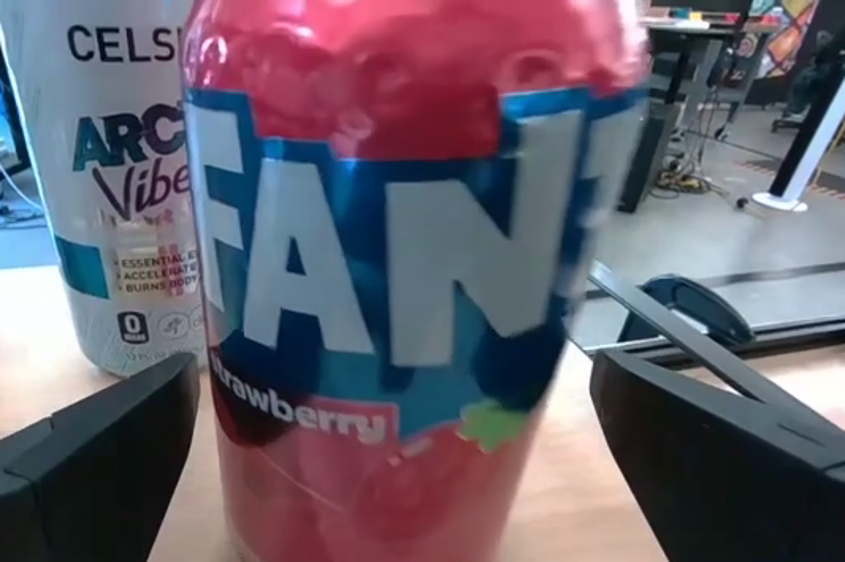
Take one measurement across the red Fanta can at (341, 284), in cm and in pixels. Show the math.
Actual size ≈ 5.2 cm
Endpoints: (205, 284), (584, 284)
Size in the image = 584 − 205 = 379 px
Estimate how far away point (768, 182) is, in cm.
364.2
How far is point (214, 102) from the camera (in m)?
0.061
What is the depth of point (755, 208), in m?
3.357
